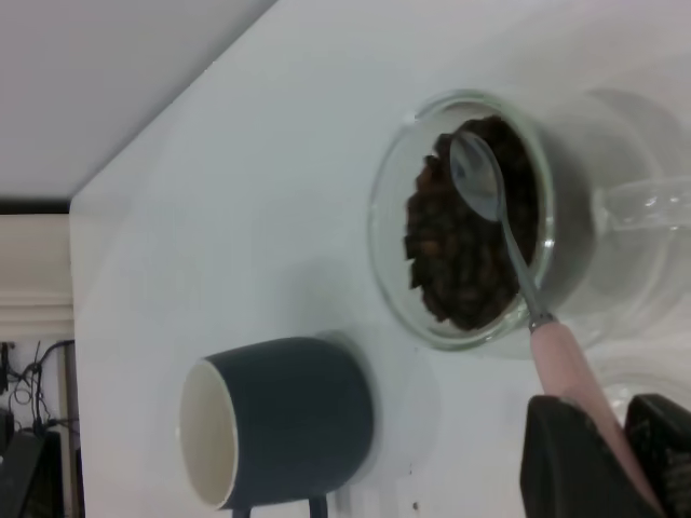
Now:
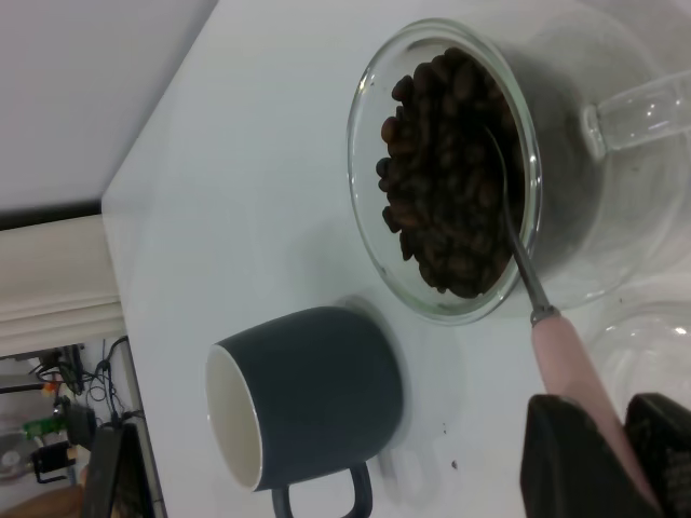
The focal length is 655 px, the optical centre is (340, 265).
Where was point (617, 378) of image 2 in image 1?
hidden
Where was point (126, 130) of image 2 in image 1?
[116, 137]
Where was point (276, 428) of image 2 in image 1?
[255, 448]
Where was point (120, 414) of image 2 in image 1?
[44, 421]
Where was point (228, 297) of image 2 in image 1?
[198, 315]
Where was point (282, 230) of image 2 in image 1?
[270, 258]
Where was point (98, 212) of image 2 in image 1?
[66, 212]
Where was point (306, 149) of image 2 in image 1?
[308, 186]
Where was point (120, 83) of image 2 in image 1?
[123, 93]
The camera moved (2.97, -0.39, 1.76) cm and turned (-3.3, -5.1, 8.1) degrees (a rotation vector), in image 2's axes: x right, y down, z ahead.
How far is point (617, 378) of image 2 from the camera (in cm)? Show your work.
In image 1: hidden, so can't triangulate
Depth by eye ≈ 24.4 cm
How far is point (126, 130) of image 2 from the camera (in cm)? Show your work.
In image 1: (116, 137)
Lens distortion: small
Corrected for the turn = (116, 137) rotated by (3.3, 5.1, -8.1) degrees = (159, 130)
Shift in x = 159 - 126 = 33 px
Pixels from centre = 159 - 340 = -181 px
Depth = (focal length · move right - pixels from centre · move ahead) / shift = (655 · 2.97 - (-181) · 1.76) / 33 = (1945.35 - (-318.56)) / 33 = 2263.91 / 33 = 68.6 cm
